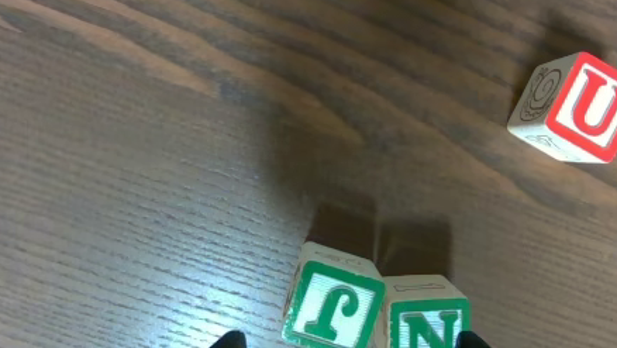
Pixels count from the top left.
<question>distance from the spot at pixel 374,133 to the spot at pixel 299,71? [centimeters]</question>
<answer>It comes to 3.8 centimetres.</answer>
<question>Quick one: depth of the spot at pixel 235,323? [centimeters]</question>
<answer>Close to 18.5 centimetres.</answer>
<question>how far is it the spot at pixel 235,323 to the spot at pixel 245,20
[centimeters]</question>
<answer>About 11.9 centimetres, straight-line.</answer>
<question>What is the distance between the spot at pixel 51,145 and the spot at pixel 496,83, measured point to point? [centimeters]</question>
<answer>It's about 17.5 centimetres.</answer>
